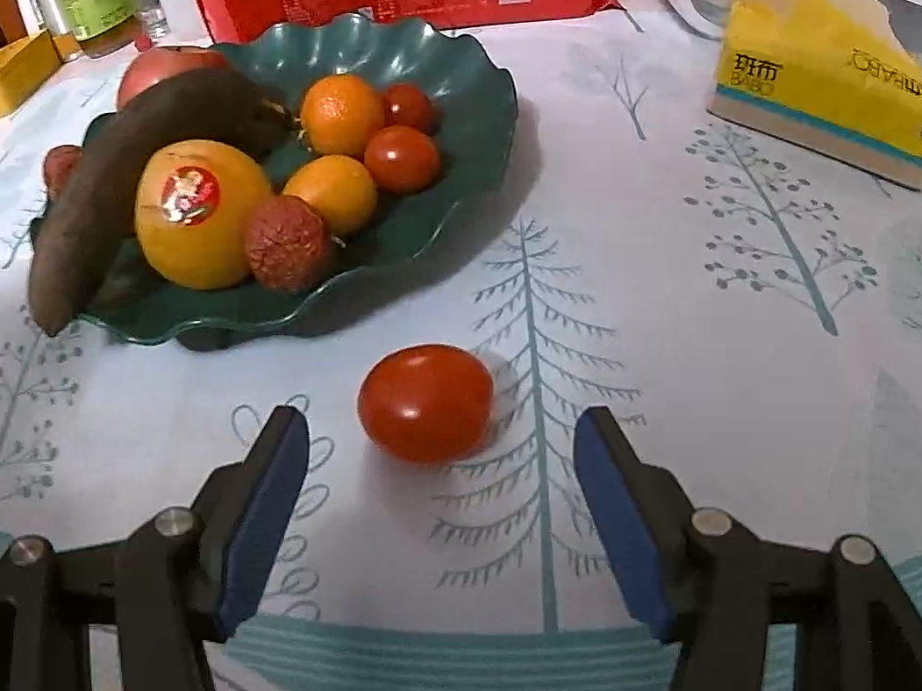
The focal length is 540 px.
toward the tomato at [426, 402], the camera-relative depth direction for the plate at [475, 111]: closer
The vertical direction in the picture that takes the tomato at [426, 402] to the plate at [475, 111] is up.
